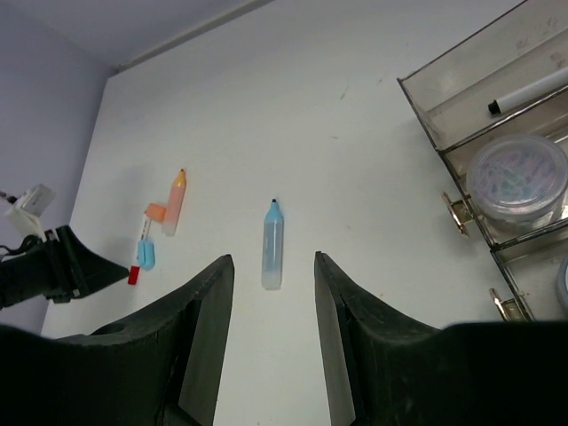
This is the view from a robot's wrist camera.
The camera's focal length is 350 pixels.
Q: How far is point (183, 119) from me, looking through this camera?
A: about 58.3 cm
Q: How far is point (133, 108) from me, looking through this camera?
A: about 70.2 cm
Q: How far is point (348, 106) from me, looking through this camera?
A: about 39.3 cm
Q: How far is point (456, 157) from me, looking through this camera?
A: about 30.6 cm
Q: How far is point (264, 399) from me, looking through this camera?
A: about 36.7 cm
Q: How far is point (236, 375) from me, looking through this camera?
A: about 39.4 cm
